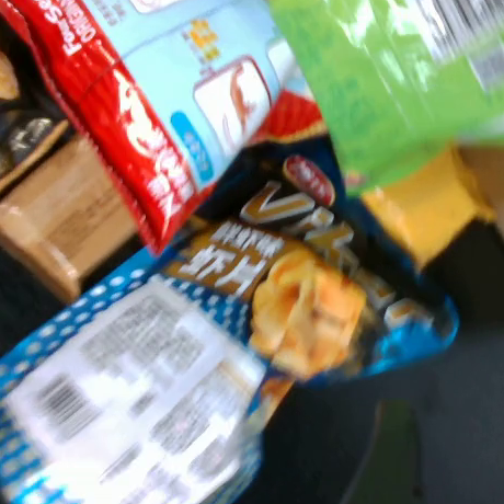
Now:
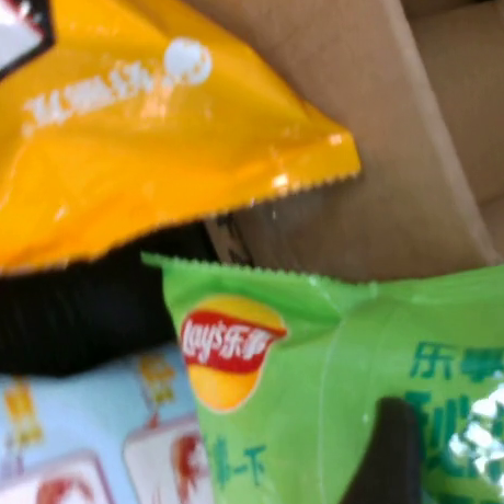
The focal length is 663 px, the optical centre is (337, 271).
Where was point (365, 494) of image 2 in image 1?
on the gripper
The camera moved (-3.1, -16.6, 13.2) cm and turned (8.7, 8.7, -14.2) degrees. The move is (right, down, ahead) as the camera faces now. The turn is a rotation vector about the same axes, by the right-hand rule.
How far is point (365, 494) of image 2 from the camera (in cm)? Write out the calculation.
Same point in image 1: it moves with the camera, so can't triangulate
Depth ~ 8.4 cm
